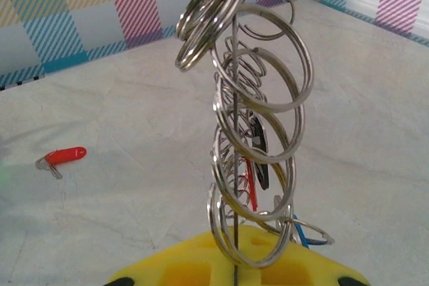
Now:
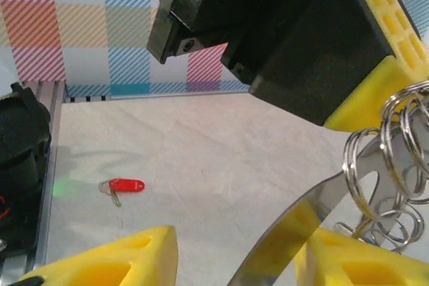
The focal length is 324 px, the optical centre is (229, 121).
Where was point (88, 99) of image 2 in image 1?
[19, 84]
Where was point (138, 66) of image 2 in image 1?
[65, 34]
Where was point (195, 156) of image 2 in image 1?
[139, 107]
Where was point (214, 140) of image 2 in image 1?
[159, 86]
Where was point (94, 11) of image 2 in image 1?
out of view
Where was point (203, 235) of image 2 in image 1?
[155, 181]
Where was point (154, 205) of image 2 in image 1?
[98, 166]
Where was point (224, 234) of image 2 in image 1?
[178, 175]
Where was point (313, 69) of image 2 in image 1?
moved
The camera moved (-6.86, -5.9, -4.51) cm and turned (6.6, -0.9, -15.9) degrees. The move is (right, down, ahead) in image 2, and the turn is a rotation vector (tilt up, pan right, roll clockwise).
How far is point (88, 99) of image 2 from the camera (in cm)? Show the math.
Same point in image 1: (19, 84)
Lens distortion: small
With the camera's turn undone = (19, 84) rotated by (-6.6, 0.9, 15.9) degrees = (42, 67)
Parallax in x = 42 - 88 = -46 px
Pixels from centre = 42 - 229 = -187 px
Depth = (focal length · move right - pixels from centre · move ahead) / parallax = (324 · (-6.86) - (-187) · (-4.51)) / (-46) = (-2222.64 - 843.37) / (-46) = -3066.01 / (-46) = 66.7 cm
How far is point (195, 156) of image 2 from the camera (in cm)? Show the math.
Same point in image 1: (139, 107)
Lens distortion: small
With the camera's turn undone = (139, 107) rotated by (-6.6, 0.9, 15.9) degrees = (147, 121)
Parallax in x = 147 - 195 = -48 px
Pixels from centre = 147 - 229 = -82 px
Depth = (focal length · move right - pixels from centre · move ahead) / parallax = (324 · (-6.86) - (-82) · (-4.51)) / (-48) = (-2222.64 - 369.82) / (-48) = -2592.46 / (-48) = 54.0 cm
